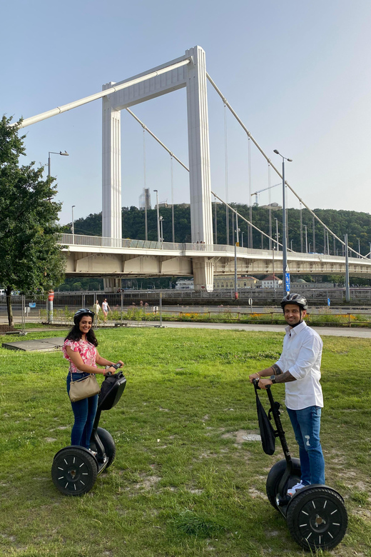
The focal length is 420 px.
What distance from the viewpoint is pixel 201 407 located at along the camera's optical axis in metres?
6.40

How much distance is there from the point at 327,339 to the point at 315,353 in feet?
41.5

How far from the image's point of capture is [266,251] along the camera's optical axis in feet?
177

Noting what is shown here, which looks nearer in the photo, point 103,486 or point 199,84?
point 103,486

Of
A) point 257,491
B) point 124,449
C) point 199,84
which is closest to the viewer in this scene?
point 257,491

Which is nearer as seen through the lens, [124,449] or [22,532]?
[22,532]

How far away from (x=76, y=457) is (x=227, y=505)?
137 centimetres

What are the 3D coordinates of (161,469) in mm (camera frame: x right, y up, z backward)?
(-240, -1918, -4207)

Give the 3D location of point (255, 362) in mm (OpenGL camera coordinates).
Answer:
(1711, -2062, -10297)

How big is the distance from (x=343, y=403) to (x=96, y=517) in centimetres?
450

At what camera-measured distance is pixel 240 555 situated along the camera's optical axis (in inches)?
111

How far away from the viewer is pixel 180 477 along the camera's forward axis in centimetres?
400

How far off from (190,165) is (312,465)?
41342 millimetres

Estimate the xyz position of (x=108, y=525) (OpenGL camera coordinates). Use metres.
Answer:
(-0.59, -1.88, -3.18)

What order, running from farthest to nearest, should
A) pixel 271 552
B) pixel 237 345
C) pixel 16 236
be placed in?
pixel 16 236 > pixel 237 345 > pixel 271 552

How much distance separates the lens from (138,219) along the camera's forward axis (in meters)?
71.6

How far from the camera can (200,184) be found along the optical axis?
41.4 m

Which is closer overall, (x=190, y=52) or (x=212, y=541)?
(x=212, y=541)

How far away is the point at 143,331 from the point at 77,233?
60110mm

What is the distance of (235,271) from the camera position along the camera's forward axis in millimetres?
43594

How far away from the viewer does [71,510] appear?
11.3ft

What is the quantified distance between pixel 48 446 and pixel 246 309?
27.6 metres

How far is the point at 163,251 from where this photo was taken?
37125 millimetres
